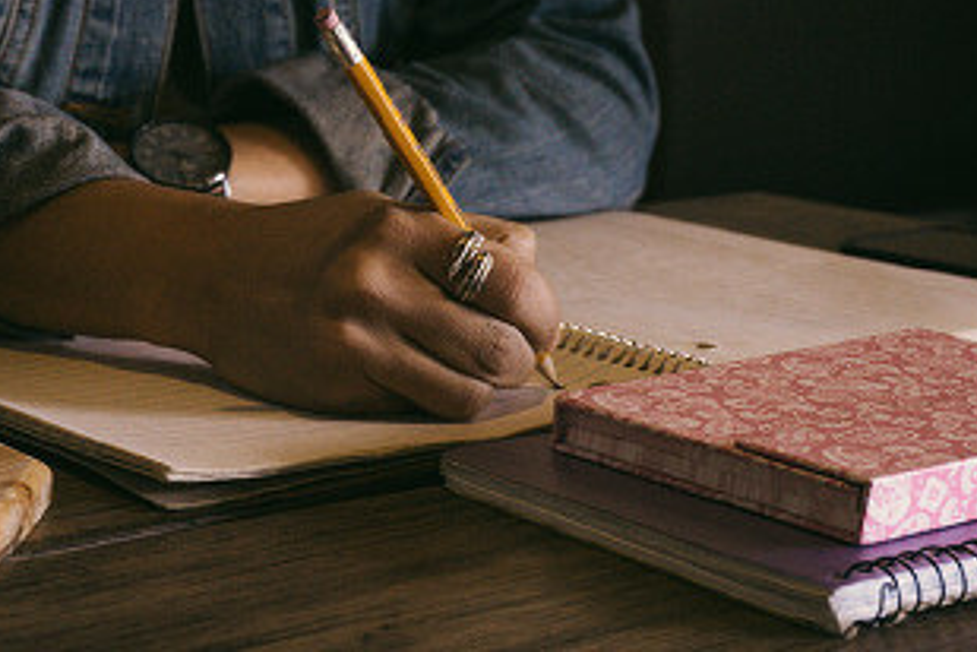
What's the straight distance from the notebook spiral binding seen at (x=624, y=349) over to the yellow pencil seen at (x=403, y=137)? It's about 11.4 cm.
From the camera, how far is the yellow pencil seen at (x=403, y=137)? The depth is 91.2 cm.
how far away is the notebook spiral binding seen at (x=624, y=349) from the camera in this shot It's about 94.4 cm away.
